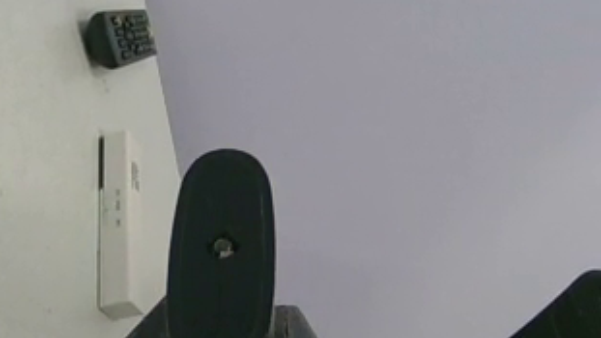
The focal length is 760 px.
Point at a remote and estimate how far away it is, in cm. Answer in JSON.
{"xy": [116, 35], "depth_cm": 63.1}
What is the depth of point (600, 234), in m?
0.805
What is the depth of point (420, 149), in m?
0.826
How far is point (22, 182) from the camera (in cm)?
46.9
